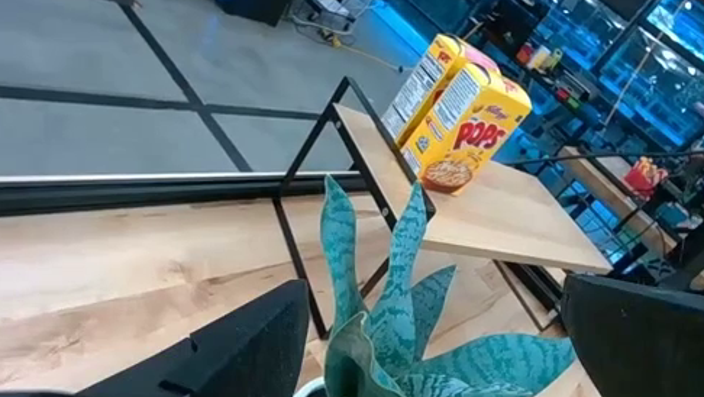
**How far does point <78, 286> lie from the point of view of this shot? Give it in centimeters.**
37.8 cm.

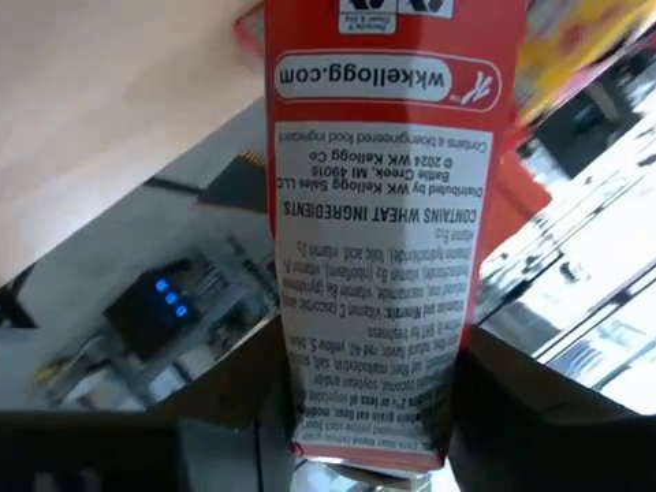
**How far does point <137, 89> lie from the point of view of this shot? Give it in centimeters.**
19.6 cm.

